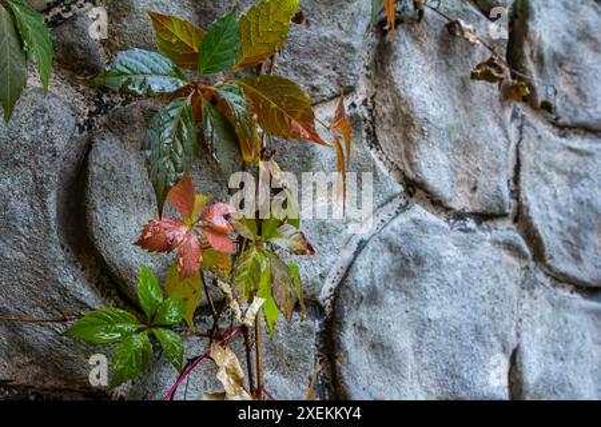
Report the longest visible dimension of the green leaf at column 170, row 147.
3.6 in.
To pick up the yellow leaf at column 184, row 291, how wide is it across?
1.1 in.
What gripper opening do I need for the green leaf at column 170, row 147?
1.7 in.
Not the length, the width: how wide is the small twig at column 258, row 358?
0.2 in.
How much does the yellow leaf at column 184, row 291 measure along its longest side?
2.3 in.
